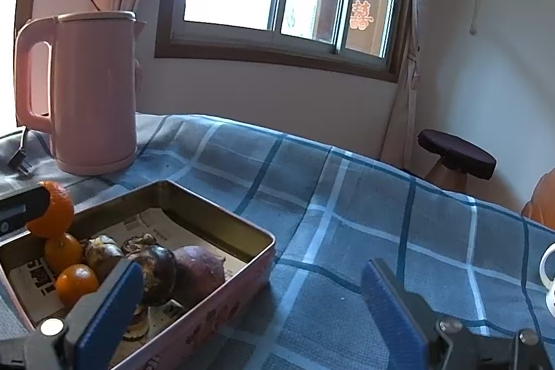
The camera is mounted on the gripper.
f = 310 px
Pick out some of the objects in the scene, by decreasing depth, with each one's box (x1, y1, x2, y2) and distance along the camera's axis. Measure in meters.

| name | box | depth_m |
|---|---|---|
| round dark stool | [418, 129, 496, 193] | 1.653 |
| pink electric kettle | [14, 12, 144, 175] | 0.379 |
| dark brown fruit | [84, 235, 125, 282] | 0.225 |
| dark brown fruit | [174, 246, 225, 308] | 0.213 |
| dark brown fruit | [128, 245, 176, 306] | 0.193 |

